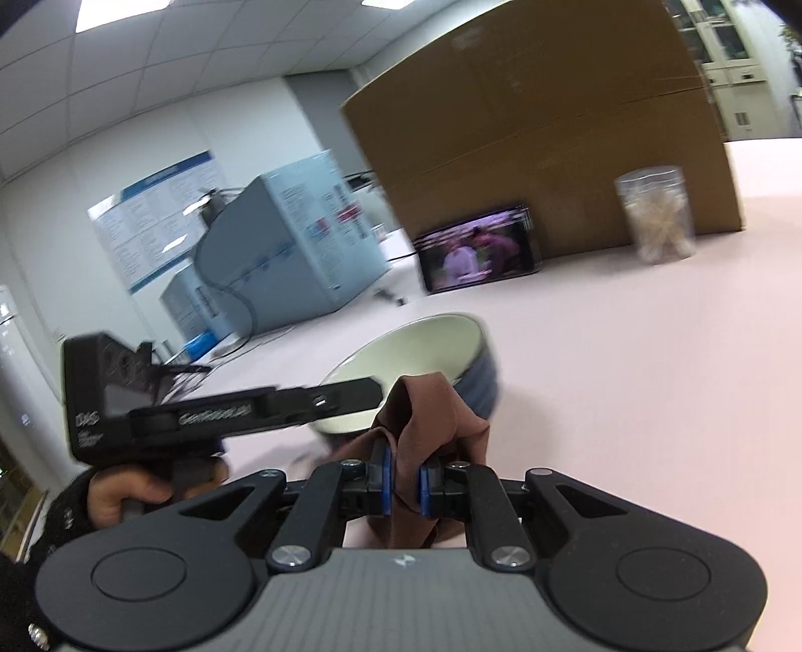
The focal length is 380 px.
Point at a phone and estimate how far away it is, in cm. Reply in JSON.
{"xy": [488, 248], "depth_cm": 41.3}
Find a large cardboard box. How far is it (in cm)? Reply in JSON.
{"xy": [536, 103], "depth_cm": 29.3}
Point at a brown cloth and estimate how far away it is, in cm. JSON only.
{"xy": [424, 417], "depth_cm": 11.4}
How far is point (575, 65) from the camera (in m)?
0.243
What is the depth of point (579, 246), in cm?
36.9
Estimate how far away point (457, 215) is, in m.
0.434
